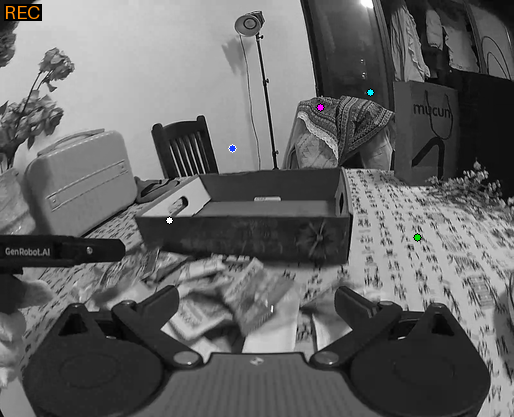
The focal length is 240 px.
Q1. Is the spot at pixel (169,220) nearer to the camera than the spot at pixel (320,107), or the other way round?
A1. the spot at pixel (169,220)

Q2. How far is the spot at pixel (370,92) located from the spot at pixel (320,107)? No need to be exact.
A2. 921 mm

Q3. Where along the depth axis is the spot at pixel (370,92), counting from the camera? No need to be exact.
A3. 1595 mm

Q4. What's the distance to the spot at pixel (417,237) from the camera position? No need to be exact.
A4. 318 mm

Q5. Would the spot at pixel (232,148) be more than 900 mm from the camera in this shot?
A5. yes

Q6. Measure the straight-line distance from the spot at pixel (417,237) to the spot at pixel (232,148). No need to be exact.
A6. 1563 mm

